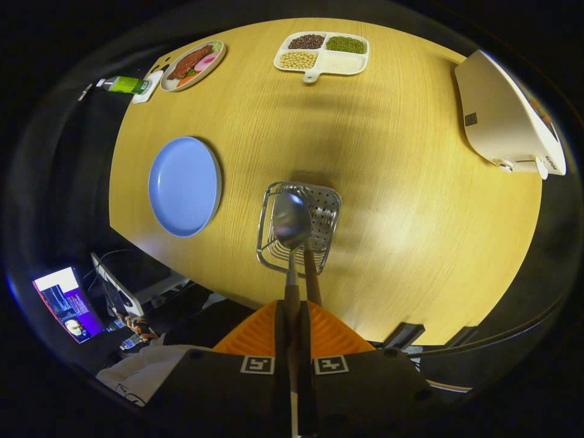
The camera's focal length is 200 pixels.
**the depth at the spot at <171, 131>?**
Roughly 34.6 cm.

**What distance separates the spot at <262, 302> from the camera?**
Roughly 35.2 cm.

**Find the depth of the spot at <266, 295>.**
Roughly 34.5 cm.

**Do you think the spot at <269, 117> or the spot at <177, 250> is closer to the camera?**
The spot at <269, 117>.

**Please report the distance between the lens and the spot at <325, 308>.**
Roughly 31.6 cm.

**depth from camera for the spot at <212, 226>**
Roughly 35.1 cm.

